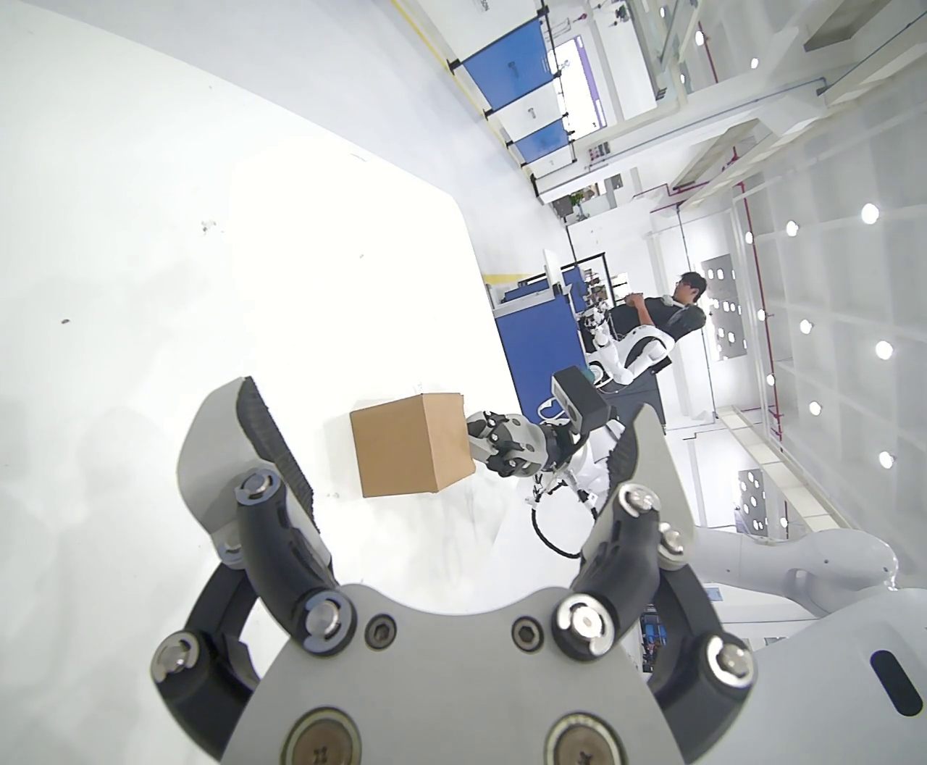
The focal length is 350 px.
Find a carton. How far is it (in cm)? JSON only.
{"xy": [408, 453], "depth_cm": 29.9}
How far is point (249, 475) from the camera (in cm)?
7.9
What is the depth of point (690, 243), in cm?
619.7
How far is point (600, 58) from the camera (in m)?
5.052
